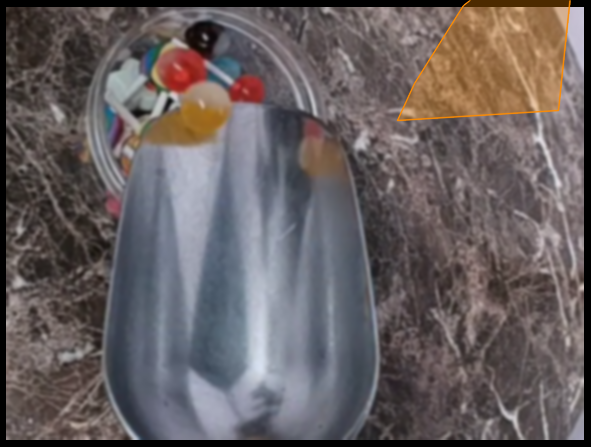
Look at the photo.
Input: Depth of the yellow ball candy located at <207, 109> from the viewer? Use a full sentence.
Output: From where the picture was taken, the yellow ball candy located at <207, 109> is about 129 millimetres away.
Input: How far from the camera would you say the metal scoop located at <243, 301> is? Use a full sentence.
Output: The metal scoop located at <243, 301> is at a depth of 115 millimetres.
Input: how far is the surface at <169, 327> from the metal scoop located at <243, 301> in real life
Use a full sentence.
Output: The Euclidean distance from the metal scoop located at <243, 301> to the surface at <169, 327> measures 18 millimetres.
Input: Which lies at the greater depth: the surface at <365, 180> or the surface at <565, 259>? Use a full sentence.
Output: Of the two, the surface at <365, 180> and the surface at <565, 259>, the farther is the surface at <565, 259>.
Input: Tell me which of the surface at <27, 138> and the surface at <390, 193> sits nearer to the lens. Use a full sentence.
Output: Weighing the surface at <27, 138> against the surface at <390, 193> for camera distance, the nearer is the surface at <27, 138>.
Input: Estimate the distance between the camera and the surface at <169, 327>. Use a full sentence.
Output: The camera's distance to the surface at <169, 327> comes out to 110 millimetres.
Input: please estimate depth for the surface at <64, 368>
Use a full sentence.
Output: The camera is separated from the surface at <64, 368> by 183 millimetres.
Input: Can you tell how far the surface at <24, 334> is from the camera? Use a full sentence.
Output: The camera is separated from the surface at <24, 334> by 174 millimetres.
